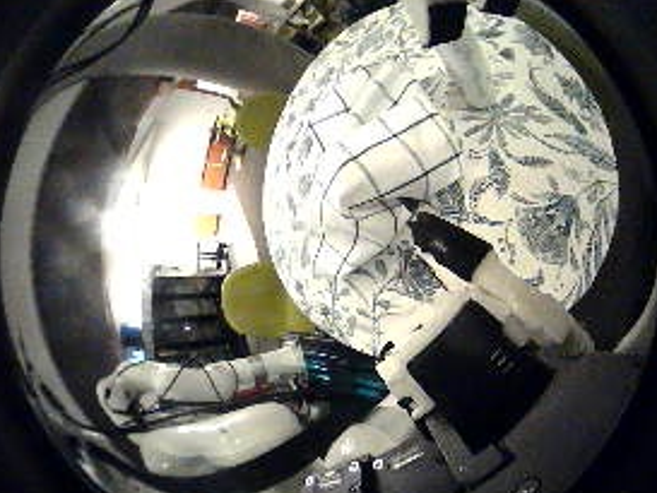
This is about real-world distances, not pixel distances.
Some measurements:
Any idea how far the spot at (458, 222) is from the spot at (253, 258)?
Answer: Around 321.4 centimetres
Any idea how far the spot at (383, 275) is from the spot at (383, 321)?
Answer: Around 7.5 centimetres
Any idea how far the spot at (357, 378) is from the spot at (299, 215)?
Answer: Around 43.7 centimetres
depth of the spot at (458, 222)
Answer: Around 19.9 centimetres
